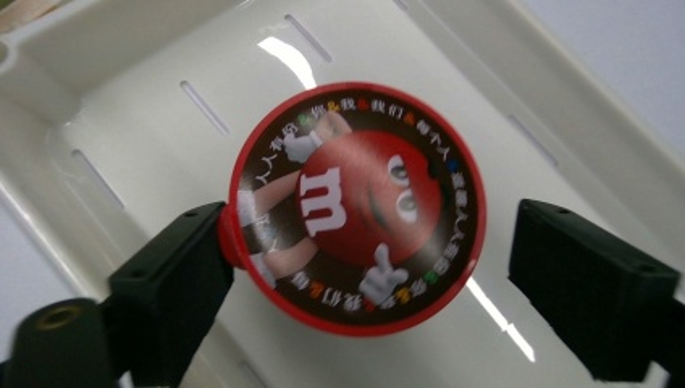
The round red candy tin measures 63 millimeters across.
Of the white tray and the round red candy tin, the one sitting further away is the white tray.
